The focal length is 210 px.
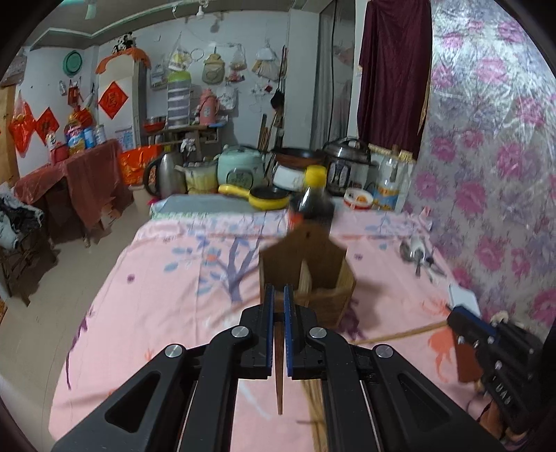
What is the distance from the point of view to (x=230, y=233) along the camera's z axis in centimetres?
61.6

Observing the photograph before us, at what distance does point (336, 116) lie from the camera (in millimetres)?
2035

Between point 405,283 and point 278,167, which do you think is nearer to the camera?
point 405,283

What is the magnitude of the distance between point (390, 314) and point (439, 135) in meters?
0.607

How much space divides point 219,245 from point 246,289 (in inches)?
6.98

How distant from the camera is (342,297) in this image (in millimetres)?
317

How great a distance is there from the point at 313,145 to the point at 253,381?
231.9 cm

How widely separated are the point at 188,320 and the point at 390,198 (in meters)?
0.818

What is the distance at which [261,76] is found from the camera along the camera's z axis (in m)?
1.851

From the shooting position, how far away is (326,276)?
0.357 meters

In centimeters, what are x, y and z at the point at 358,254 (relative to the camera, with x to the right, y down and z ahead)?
(22.0, 5.0, 56.8)

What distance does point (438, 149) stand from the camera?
53.8cm

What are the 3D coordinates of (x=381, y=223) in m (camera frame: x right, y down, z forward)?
(0.371, -0.047, 0.714)

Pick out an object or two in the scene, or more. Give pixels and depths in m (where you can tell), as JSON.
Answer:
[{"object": "wooden holder", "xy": [306, 275], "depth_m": 0.314}, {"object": "dark chopstick", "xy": [279, 376]}, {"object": "soy bottle", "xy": [313, 205], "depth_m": 0.323}, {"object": "pink-clothed bench", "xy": [156, 296], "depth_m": 0.401}]

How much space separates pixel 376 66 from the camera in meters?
0.766

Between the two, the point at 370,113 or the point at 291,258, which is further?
the point at 370,113

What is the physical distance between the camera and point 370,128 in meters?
0.957

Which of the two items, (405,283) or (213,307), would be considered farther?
(405,283)
